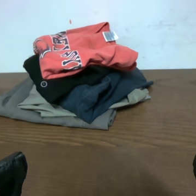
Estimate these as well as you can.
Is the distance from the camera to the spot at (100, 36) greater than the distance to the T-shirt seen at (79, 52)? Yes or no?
Yes.
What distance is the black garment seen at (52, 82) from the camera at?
About 36.4 cm.
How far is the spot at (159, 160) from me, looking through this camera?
About 28.2 cm.
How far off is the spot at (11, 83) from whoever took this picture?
About 60.6 cm.
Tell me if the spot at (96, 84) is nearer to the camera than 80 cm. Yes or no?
Yes.
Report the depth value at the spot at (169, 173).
About 25.9 cm.
